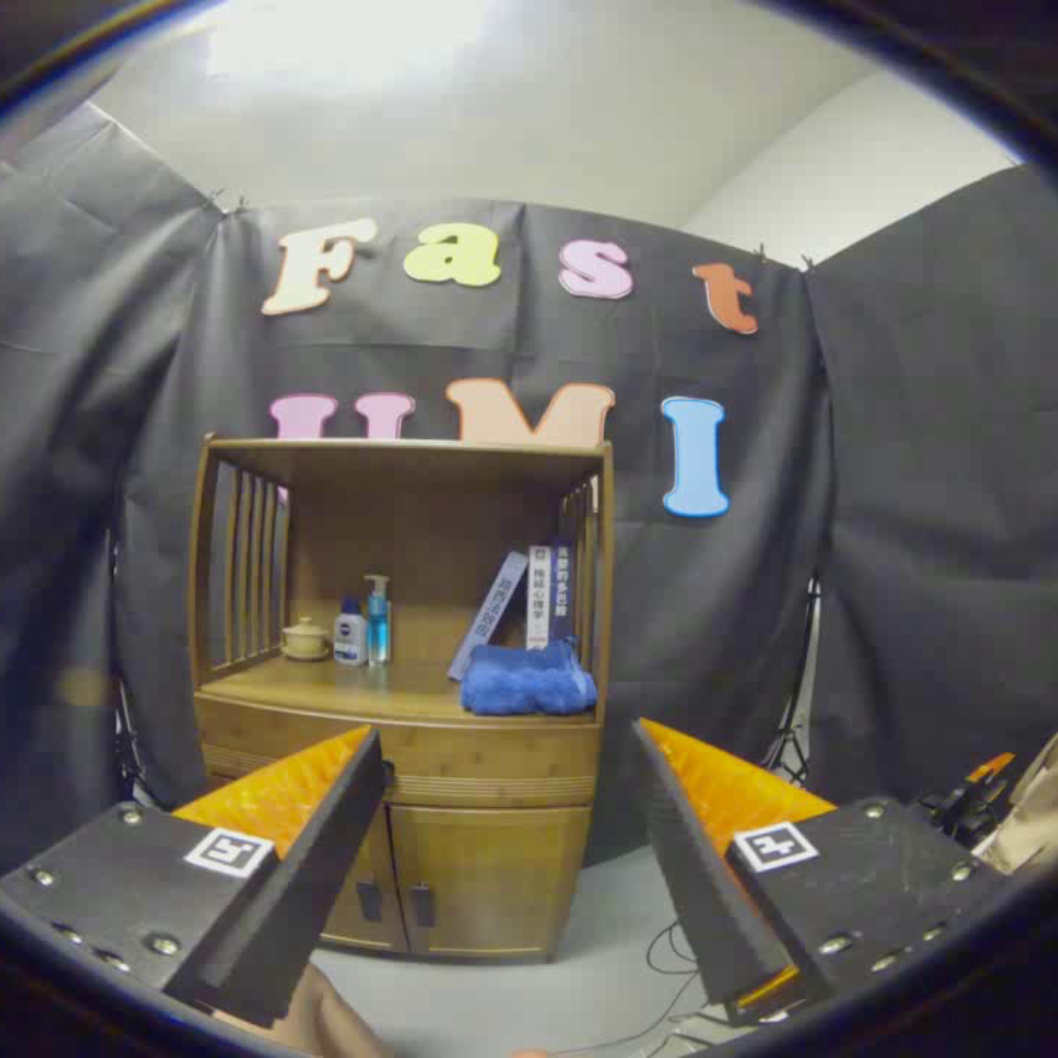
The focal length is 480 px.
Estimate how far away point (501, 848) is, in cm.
54.3
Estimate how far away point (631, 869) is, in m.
1.096
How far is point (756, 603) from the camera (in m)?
1.012
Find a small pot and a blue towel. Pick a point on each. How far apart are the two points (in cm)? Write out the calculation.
Small pot: at (306, 644), depth ≈ 79.3 cm
Blue towel: at (522, 681), depth ≈ 57.2 cm
Gap in the image plane ≈ 38.1 cm
Depth gap = 79.3 - 57.2 = 22.1 cm
Straight-line distance = √(gap in the image plane² + depth gap²) = √(38.1² + 22.1²) = 44.0 cm
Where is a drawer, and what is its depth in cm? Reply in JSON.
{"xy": [509, 766], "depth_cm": 54.1}
